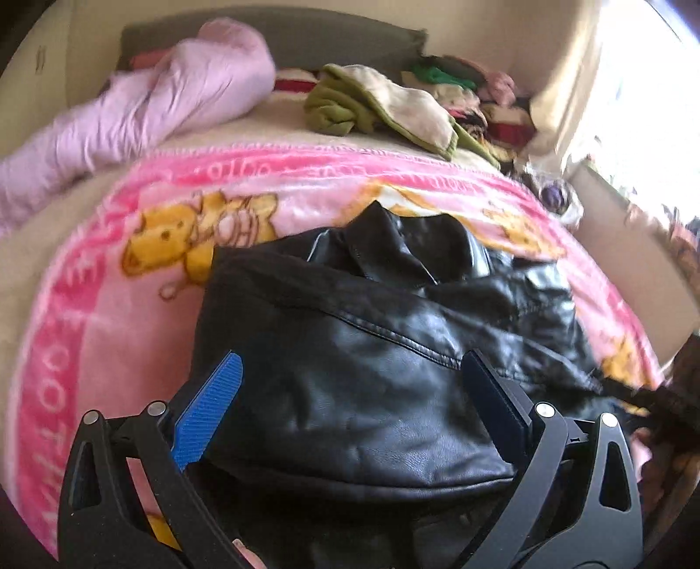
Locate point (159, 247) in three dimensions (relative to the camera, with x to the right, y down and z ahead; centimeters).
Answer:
(-21.8, -3.7, 25.2)

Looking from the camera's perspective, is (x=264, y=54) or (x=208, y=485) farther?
(x=264, y=54)

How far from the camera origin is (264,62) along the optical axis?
66.0cm

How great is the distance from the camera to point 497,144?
1.39 meters

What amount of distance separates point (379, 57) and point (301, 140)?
140.9 cm

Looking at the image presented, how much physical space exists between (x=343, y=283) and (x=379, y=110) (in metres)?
0.70

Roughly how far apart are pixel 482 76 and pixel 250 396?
193.3 cm

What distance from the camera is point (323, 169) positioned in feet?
1.51

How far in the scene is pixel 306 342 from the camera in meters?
0.17

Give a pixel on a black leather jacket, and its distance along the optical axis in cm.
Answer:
[372, 350], 16.9 cm

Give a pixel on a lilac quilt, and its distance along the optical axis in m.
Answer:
(153, 109), 0.414 m

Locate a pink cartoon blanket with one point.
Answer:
(109, 328)

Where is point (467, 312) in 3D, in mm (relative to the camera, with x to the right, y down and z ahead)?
(113, 32, 240)

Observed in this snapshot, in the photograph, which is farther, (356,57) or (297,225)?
(356,57)

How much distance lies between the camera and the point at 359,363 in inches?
6.40

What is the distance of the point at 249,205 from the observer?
1.116 ft

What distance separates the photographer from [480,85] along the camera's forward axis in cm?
122.6

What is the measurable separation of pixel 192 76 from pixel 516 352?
2.760ft

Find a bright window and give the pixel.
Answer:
(647,88)

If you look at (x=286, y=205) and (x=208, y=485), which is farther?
(x=286, y=205)

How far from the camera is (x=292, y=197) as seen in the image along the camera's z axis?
0.37 metres
